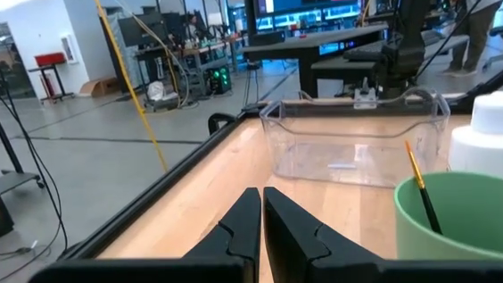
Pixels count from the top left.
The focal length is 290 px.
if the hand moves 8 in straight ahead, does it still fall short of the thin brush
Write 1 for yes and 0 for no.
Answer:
0
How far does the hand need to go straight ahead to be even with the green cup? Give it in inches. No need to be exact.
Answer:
The approach-axis offset between the TCP and the green cup is 3 in.
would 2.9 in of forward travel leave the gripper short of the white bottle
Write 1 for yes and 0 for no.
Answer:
1
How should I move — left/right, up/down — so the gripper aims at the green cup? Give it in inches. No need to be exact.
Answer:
The alignment correction needed for the green cup in the gripper's own frame is 6 in right and 2 in down.
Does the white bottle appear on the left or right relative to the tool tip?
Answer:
From the hand's current position, the white bottle is to the right.
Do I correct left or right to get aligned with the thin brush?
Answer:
To reach the thin brush, the hand has to go right.
